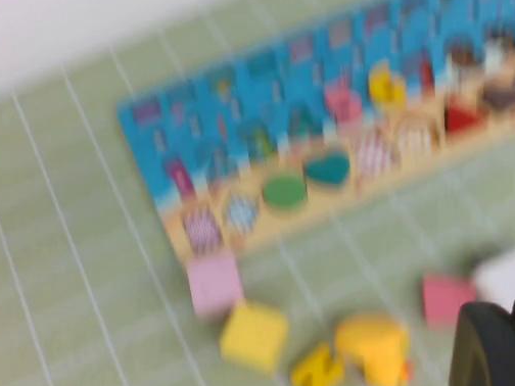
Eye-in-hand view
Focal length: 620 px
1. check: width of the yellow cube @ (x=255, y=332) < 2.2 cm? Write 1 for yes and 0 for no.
0
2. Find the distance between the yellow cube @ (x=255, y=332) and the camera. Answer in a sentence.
From the lens, the yellow cube @ (x=255, y=332) is about 42 cm away.
